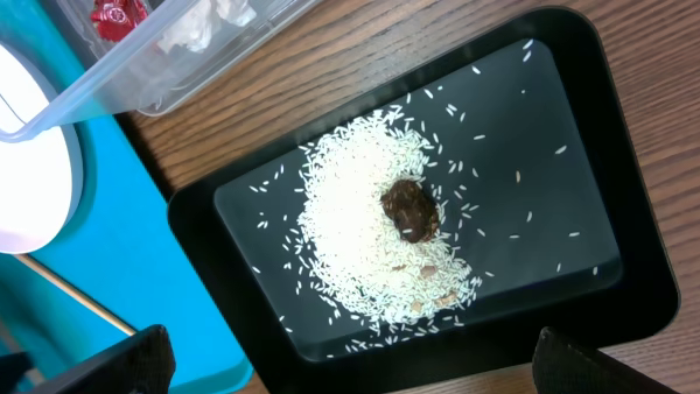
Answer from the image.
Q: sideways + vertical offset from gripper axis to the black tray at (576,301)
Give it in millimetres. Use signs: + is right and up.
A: 147, -87
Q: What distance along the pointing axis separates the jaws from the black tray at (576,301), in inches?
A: 5
